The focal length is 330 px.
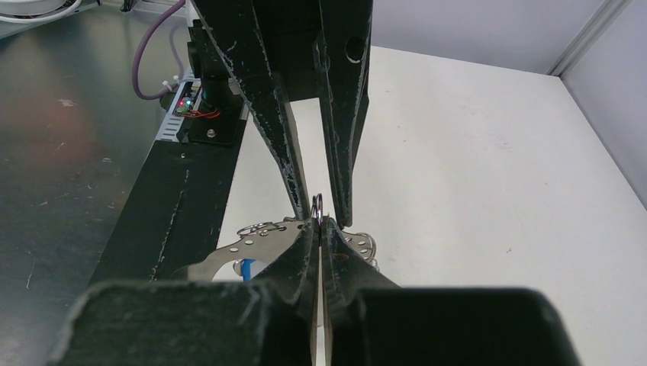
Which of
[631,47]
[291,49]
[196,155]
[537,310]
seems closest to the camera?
[537,310]

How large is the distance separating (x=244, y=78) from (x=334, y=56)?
37 millimetres

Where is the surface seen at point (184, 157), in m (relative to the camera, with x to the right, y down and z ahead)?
(-0.206, -0.042, 0.483)

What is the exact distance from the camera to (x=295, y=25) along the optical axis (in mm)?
140

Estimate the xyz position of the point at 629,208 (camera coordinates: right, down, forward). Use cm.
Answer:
(52.7, 3.9, 56.2)

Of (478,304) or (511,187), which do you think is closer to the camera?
(478,304)

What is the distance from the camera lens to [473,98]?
687mm

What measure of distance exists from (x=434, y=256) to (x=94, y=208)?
45.0cm

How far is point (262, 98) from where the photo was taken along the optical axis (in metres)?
0.136

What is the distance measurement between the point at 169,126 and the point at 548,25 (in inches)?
33.88

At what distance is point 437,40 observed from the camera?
0.812 meters

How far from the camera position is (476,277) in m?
0.438

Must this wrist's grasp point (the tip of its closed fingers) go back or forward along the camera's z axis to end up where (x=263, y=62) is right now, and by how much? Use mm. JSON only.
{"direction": "back", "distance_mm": 20}

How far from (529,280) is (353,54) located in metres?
0.456

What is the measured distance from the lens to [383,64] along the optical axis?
0.708m

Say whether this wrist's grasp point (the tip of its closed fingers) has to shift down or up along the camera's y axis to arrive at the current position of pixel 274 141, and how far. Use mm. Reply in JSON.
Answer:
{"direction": "up", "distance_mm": 37}

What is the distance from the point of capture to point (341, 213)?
6.14 inches

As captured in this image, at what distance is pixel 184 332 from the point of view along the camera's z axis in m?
0.030

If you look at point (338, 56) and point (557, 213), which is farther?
point (557, 213)

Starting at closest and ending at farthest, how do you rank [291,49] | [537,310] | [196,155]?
[537,310]
[291,49]
[196,155]

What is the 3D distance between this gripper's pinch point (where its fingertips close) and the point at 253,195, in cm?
32.7

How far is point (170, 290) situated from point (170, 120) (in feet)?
1.833

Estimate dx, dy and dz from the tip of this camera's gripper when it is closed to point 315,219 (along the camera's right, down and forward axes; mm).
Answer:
(-2, -3, -10)

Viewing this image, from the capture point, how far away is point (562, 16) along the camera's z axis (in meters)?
0.748

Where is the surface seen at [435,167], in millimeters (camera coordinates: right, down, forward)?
(185, -31, 549)

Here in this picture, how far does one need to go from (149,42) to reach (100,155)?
0.294m
